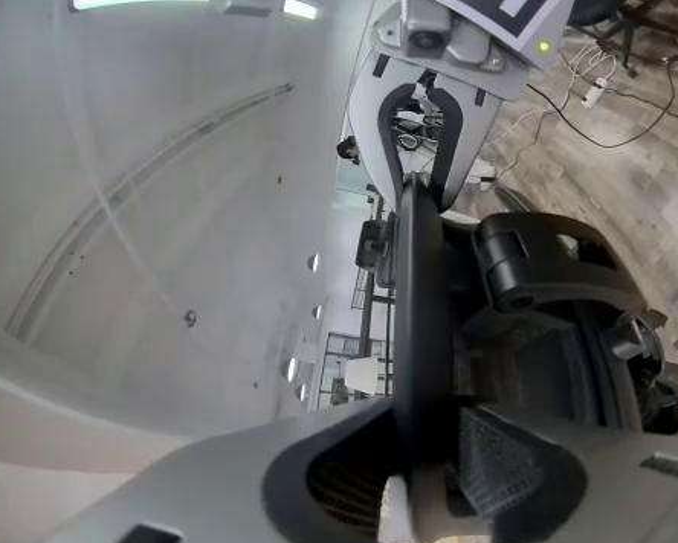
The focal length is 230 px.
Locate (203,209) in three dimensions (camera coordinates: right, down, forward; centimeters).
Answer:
(-193.3, -86.4, 320.0)

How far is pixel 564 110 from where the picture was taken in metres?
0.915

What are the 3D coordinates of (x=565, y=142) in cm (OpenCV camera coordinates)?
(139.7, -91.4, 92.0)

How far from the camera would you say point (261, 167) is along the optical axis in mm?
4325

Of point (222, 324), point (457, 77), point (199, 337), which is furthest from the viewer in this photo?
point (222, 324)

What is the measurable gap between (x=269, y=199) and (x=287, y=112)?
1.931 metres

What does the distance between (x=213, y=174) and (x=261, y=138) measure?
4.652 feet

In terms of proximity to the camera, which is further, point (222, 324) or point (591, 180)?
point (222, 324)

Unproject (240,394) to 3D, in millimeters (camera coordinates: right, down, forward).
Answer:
(-2098, 2403, 4364)

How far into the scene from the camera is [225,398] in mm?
3893

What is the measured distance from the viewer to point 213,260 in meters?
3.585

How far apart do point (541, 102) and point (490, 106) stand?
223.8cm

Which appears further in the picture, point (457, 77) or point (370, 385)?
point (370, 385)

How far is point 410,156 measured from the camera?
75.81 inches

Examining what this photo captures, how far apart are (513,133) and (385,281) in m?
1.895

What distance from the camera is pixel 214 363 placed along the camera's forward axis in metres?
3.703

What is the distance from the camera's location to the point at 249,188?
414.5 cm

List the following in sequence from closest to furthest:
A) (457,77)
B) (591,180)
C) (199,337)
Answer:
(457,77), (591,180), (199,337)

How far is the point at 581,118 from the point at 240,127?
4.273m

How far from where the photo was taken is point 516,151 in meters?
1.492

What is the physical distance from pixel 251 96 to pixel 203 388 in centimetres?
456.9

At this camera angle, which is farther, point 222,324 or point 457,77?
point 222,324

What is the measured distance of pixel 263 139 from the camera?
4.139 m
